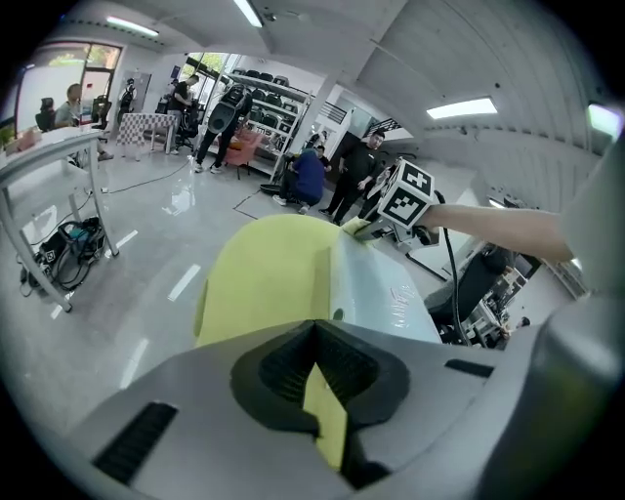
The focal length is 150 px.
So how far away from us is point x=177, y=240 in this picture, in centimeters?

I'd estimate 91.6 centimeters.

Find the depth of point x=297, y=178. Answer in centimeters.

Its depth is about 198.1 centimeters.

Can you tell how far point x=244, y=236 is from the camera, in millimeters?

264 millimeters from the camera.

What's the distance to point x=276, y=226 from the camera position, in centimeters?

About 34.6 centimeters.

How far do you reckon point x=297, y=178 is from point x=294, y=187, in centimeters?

My estimate is 14.2 centimeters.

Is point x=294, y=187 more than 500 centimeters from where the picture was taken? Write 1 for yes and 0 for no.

0

